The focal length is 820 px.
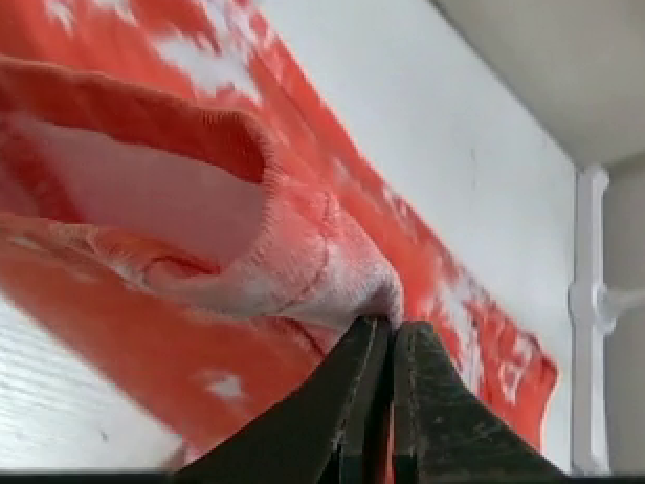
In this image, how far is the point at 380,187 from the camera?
554 mm

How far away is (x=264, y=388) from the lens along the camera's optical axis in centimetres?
15.6

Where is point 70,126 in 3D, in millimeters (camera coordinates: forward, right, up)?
(139, -41, 19)

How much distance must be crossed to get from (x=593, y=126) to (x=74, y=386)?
0.72 meters

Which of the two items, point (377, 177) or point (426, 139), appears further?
point (426, 139)

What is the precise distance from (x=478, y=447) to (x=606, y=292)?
2.503 feet

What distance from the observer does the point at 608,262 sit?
93.9 centimetres

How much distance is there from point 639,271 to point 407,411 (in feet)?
2.91

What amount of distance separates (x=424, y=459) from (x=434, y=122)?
2.008 ft

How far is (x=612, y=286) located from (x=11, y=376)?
0.74 metres

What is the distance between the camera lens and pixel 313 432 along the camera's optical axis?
92 mm

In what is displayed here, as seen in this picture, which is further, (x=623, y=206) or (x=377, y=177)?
(x=623, y=206)

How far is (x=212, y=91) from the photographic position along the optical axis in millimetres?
420

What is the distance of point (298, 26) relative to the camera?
1.823 feet

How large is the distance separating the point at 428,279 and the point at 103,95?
0.45 metres

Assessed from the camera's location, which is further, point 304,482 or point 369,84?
point 369,84

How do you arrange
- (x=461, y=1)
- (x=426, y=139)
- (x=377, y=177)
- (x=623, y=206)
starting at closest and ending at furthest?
1. (x=377, y=177)
2. (x=426, y=139)
3. (x=461, y=1)
4. (x=623, y=206)

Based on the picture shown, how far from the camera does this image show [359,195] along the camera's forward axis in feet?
1.73

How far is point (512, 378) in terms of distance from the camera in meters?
0.65

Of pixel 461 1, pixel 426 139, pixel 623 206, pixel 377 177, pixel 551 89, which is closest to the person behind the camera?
pixel 377 177

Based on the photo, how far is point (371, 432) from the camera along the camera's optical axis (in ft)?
0.36

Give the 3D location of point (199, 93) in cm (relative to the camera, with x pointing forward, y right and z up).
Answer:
(41.1, -5.9, 7.3)

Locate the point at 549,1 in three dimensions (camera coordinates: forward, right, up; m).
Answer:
(0.759, 0.216, 0.229)
